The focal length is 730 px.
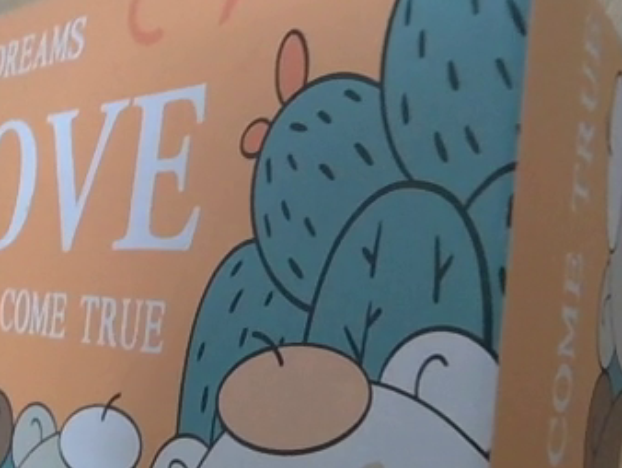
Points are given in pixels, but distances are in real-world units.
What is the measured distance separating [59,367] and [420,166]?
0.067m

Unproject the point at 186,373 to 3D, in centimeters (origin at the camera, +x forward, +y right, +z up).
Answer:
(9.6, -1.7, -1.9)

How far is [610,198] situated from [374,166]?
42 millimetres

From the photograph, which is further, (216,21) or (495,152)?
(216,21)

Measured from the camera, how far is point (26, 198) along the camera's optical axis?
12.6cm

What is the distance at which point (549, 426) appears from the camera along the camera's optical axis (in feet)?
0.283

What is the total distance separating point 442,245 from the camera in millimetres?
78

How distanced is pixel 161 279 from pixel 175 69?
3.1 centimetres

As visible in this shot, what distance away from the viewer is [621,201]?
4.40 inches

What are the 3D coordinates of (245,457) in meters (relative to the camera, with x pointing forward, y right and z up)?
(0.087, -0.008, -0.027)

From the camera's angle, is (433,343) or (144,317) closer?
(433,343)

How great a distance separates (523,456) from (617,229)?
0.045 meters

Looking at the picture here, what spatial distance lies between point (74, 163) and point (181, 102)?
0.025m

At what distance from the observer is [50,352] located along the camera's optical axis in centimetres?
11.4

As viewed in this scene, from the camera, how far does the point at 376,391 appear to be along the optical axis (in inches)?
3.11

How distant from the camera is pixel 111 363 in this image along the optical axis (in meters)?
0.105

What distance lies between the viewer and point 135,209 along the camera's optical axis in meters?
0.108

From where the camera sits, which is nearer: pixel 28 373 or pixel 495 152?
pixel 495 152

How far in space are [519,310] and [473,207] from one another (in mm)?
12

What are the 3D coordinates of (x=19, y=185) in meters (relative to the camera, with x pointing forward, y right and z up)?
(0.128, -0.053, 0.009)

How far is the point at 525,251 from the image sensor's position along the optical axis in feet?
0.258
